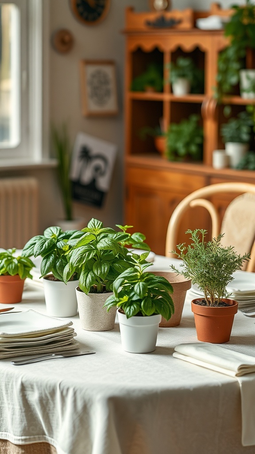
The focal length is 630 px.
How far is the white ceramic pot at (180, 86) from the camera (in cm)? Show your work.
Endpoints: (180, 77), (180, 96)
Physical size ≈ 11.3 cm
Size in pixels = 96 - 77 = 19 px
Depth = focal length * physical size / size in pixels = 630 * 11.3 / 19 = 374.7 cm
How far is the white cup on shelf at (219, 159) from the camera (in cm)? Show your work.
Endpoints: (220, 149), (220, 169)
Physical size ≈ 11.1 cm
Size in pixels = 169 - 149 = 20 px
Depth = focal length * physical size / size in pixels = 630 * 11.1 / 20 = 349.6 cm
